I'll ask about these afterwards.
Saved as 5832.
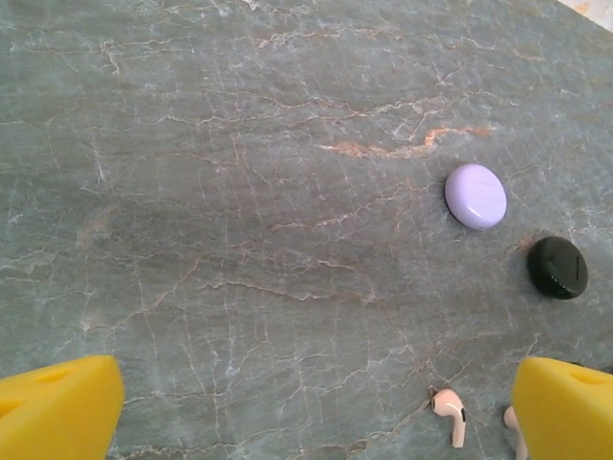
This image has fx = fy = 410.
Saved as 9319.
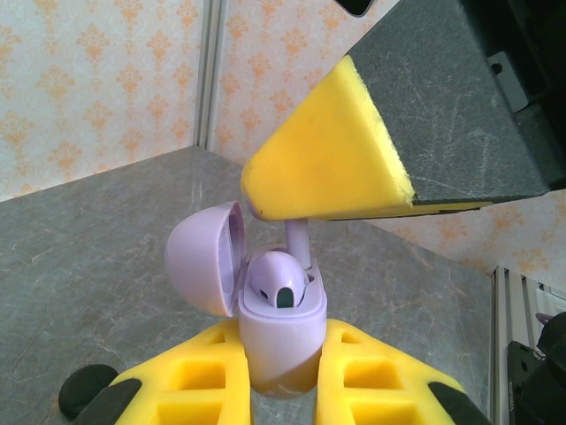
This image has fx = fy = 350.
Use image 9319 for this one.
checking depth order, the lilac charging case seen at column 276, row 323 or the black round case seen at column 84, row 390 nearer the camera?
lilac charging case
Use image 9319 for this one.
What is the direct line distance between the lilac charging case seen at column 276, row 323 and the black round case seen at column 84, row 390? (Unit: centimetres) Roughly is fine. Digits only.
31
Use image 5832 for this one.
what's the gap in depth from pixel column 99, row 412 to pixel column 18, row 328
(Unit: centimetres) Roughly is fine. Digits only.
9
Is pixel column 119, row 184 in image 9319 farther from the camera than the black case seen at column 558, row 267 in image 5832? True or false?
True.
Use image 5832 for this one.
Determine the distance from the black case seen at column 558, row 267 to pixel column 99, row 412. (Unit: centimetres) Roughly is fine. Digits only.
32
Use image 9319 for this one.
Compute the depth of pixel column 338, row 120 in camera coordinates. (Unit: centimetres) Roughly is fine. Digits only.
7
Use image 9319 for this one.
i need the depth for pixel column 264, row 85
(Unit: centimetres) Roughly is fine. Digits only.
77
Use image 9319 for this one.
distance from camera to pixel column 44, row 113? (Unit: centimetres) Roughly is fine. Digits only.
55
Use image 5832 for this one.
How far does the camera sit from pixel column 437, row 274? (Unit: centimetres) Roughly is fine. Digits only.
28
